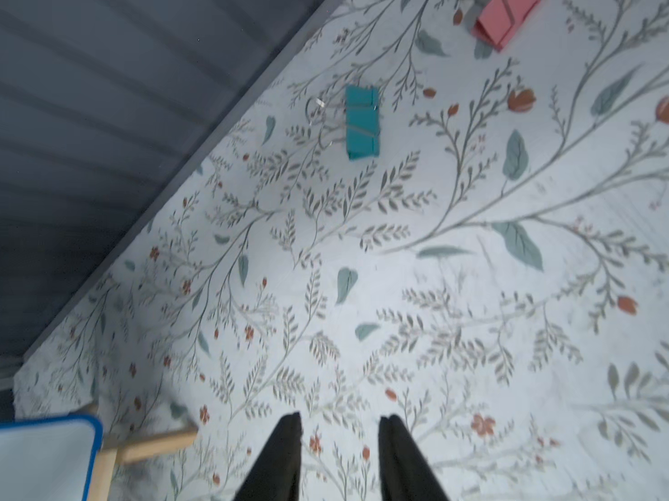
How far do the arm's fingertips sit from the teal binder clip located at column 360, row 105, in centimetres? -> It measures 22 cm.
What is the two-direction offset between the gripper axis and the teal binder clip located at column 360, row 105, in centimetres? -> It's 1 cm to the right and 8 cm up in the gripper's frame.
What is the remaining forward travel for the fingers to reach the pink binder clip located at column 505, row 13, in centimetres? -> About 18 cm along the axis.
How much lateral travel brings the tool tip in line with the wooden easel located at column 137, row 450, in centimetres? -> Around 20 cm to the left.
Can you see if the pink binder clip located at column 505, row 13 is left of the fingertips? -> No
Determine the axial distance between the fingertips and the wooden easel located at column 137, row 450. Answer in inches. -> Estimated 5 in.
